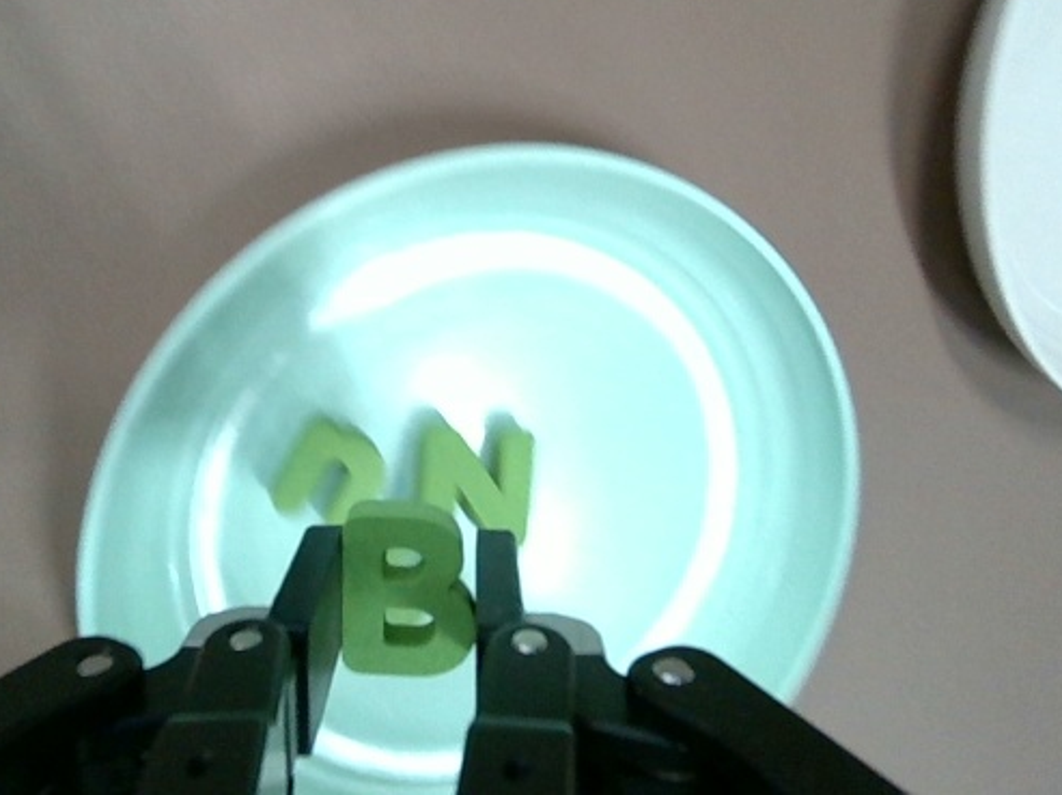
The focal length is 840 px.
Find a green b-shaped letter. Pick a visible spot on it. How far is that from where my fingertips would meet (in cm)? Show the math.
Where the fingertips would meet: pixel (409, 602), depth ≈ 16.4 cm
Green b-shaped letter: pixel (408, 606), depth ≈ 14.5 cm
Ahead = object depth − fingertip depth = 14.5 − 16.4 = -1.9 cm
Right of the fingertips ≈ 0.1 cm
Down from the fingertips ≈ -0.7 cm
Distance = √(ahead² + right² + down²) = √((-1.9)² + 0.1² + (-0.7)²) = 2.0 cm
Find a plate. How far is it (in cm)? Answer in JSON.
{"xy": [563, 294], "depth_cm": 21.8}
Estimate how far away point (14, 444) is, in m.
0.188
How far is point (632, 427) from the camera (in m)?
0.233
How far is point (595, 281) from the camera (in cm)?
21.9
